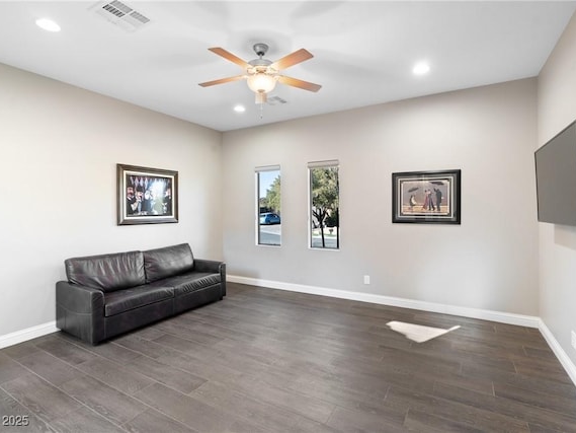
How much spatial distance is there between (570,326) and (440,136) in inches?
100

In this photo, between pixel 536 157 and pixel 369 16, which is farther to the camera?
pixel 536 157

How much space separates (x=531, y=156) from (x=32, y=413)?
530 cm

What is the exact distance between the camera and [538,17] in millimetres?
2431

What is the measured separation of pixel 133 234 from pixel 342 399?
12.1ft

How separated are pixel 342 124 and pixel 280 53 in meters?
2.00

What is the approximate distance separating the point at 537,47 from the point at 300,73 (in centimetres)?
233

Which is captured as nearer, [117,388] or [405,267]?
[117,388]

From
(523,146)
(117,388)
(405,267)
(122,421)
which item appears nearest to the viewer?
(122,421)

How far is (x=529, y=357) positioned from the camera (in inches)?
111

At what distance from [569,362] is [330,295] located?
2.95 meters

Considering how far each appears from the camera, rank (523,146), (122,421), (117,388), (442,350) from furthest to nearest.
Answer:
(523,146) > (442,350) > (117,388) > (122,421)

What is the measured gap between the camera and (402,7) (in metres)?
2.34

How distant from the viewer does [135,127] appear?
15.0ft

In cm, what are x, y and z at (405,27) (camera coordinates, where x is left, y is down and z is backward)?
(-102, -163, -260)

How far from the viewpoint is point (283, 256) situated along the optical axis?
5.41 m

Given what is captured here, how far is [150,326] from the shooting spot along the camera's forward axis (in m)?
3.78

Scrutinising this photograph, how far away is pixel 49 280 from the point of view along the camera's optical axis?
11.9 feet

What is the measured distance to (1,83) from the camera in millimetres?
3262

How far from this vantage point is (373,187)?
455 cm

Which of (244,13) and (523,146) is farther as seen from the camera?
(523,146)

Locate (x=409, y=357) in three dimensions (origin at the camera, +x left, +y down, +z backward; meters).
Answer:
(-1.16, 1.34, -2.88)

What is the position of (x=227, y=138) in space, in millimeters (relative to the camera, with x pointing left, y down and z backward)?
(1199, -1549, -6068)
